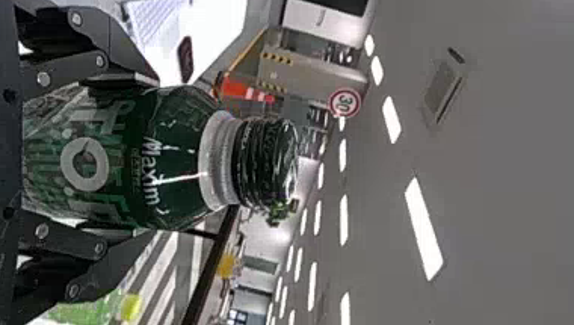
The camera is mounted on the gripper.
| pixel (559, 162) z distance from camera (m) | 2.07 |
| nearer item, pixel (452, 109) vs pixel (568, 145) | pixel (568, 145) |
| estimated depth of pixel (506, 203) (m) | 2.43 |
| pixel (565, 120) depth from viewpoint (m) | 2.09 |
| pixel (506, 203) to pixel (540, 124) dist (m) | 0.62 |
